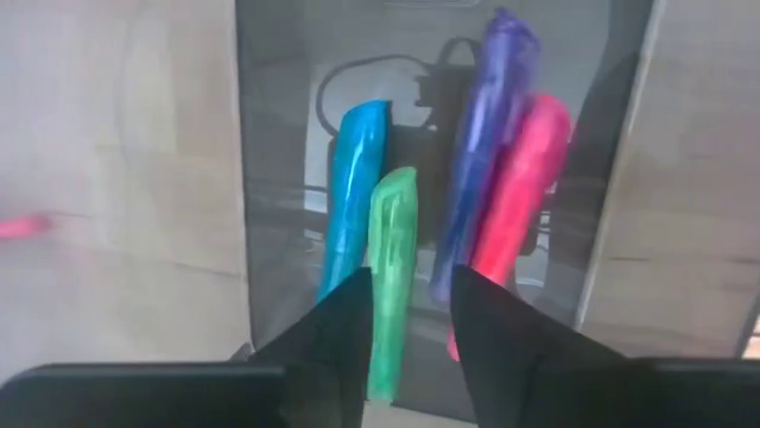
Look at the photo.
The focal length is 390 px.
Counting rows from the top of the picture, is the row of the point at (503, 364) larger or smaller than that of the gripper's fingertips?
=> Larger
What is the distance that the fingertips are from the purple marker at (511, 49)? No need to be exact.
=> About 0.07 m
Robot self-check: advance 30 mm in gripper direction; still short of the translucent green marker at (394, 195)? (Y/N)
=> N
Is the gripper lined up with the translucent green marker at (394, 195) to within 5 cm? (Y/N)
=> Y
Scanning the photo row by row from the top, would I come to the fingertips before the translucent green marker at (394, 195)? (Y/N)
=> N
